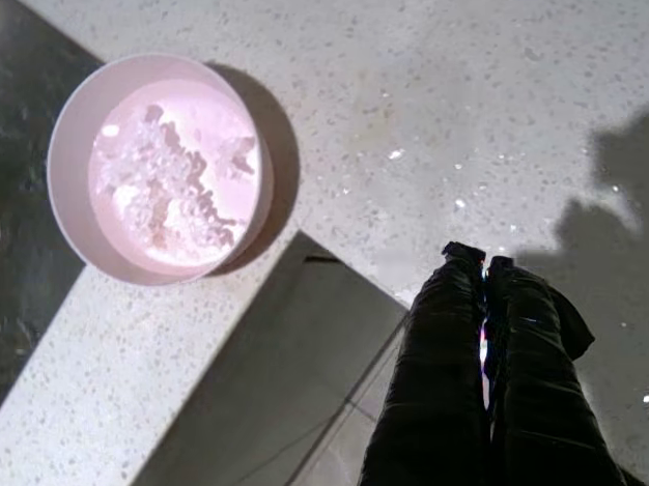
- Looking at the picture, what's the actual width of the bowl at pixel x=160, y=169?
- 11.9 cm wide.
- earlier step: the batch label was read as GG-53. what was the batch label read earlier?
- the batch label was GG-53.
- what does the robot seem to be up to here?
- it seems to be working around a container of liquid with pale clumps in it on a speckled counter.
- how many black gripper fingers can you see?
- two
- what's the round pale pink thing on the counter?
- a bowl
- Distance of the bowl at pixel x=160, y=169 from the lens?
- I'd estimate 37.3 cm.
